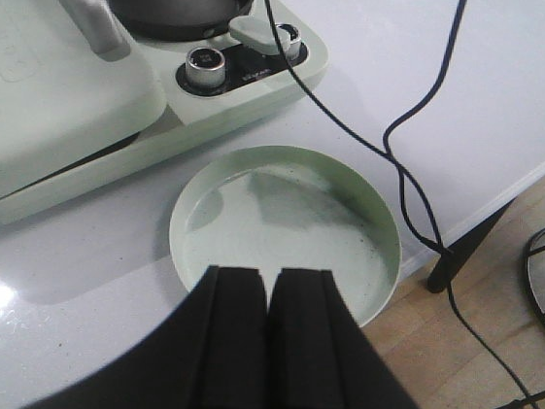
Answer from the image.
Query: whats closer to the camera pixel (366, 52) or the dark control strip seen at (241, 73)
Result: The dark control strip seen at (241, 73) is the nearer one.
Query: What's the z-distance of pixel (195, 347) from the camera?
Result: 8 cm or so.
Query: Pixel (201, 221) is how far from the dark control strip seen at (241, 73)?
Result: The distance is about 14 cm.
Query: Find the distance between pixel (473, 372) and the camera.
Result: Maybe 118 cm.
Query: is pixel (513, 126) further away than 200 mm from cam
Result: Yes
